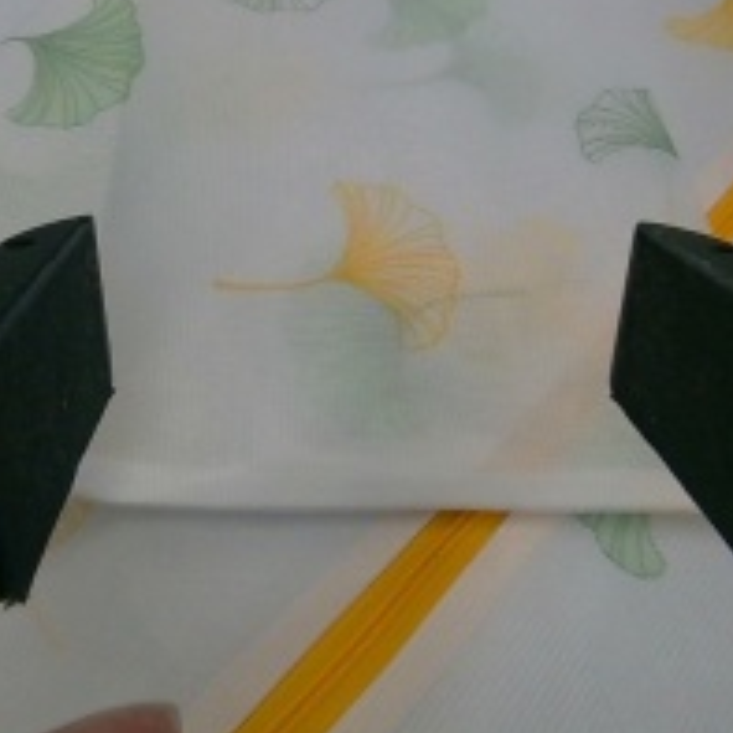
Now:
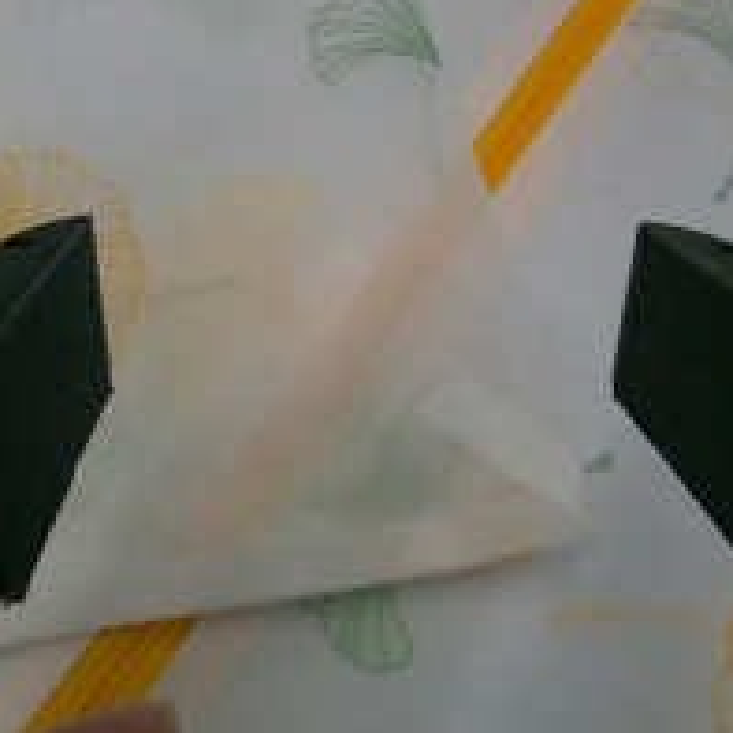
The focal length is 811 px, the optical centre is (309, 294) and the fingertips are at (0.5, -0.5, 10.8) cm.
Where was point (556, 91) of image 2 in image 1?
out of view
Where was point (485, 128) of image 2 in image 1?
[715, 207]
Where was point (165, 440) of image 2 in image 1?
[480, 395]
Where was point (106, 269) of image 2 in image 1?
[428, 272]
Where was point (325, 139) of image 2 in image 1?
[590, 201]
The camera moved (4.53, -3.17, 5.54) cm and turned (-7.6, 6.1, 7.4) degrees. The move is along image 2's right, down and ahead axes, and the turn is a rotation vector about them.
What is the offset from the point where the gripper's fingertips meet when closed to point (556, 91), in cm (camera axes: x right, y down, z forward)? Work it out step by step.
In image 1: out of view, so can't triangulate
Depth ≈ 18.0 cm
Right of the camera = (x − centre x) × depth ÷ focal length = (556 − 309) × 18.0 ÷ 811 = 5.5 cm
Down from the camera = (y − centre y) × depth ÷ focal length = (91 − 294) × 18.0 ÷ 811 = -4.5 cm
Offset = (right, down, depth) − fingertips = (5.5, -4.5, 18.0) − (0.5, -0.5, 10.8) = (5.0, -4.0, 7.2) cm
Between the fingers? no
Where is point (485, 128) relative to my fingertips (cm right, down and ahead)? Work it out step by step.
In image 1: (715, 207)
Lens distortion: small
Corrected for the turn = (715, 207) rotated by (7.6, -6.1, -7.4) degrees = (601, 57)
Disparity in x = 601 − 485 = 116 px
Pixels from centre = 601 − 309 = 292 px
Depth = (focal length × move right − pixels from centre × move ahead) ÷ disparity = (811 × 4.53 − 292 × 5.54) ÷ 116 = (3673.83 − 1617.68) ÷ 116 = 2056.15 ÷ 116 = 17.7 cm
Right of the camera = (x − centre x) × depth ÷ focal length = (485 − 309) × 17.7 ÷ 811 = 3.8 cm
Down from the camera = (y − centre y) × depth ÷ focal length = (128 − 294) × 17.7 ÷ 811 = -3.6 cm
Offset = (right, down, depth) − fingertips = (3.8, -3.6, 17.7) − (0.5, -0.5, 10.8) = (3.3, -3.1, 6.9) cm
Between the fingers? no
